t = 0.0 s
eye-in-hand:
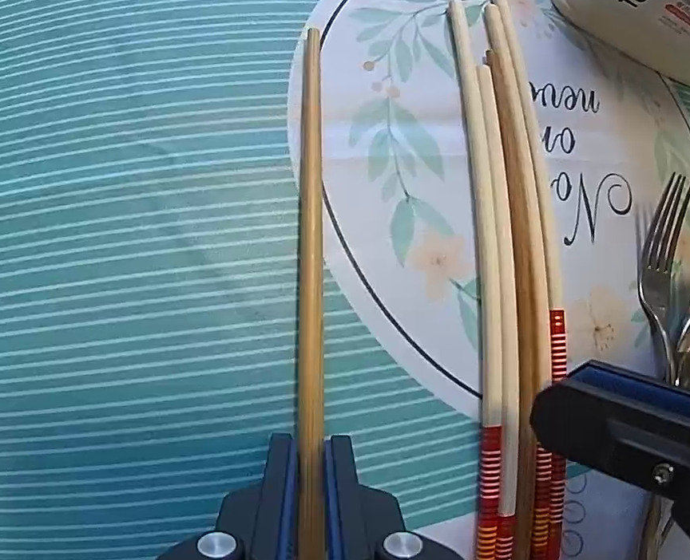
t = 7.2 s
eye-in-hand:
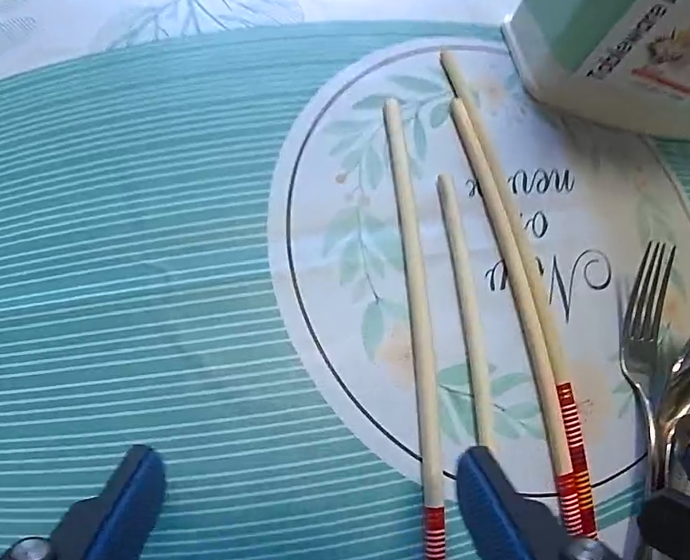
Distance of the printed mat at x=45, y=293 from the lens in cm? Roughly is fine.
approximately 17 centimeters

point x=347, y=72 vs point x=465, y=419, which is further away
point x=347, y=72

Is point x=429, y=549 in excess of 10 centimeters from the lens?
yes

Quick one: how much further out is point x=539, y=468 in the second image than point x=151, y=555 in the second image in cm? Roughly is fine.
approximately 3 centimeters

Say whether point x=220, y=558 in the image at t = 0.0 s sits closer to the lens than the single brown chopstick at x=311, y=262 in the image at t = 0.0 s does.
yes

